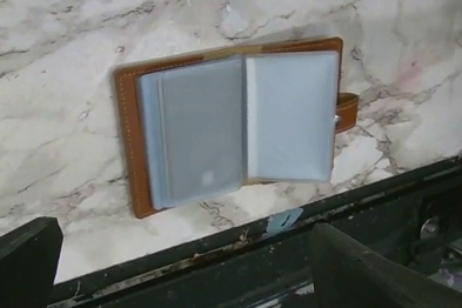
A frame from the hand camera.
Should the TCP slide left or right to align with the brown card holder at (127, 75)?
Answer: Left
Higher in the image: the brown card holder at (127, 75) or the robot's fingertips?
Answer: The brown card holder at (127, 75)
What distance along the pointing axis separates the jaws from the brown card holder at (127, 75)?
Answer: 0.138 m
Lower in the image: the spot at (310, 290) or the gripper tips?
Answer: The spot at (310, 290)
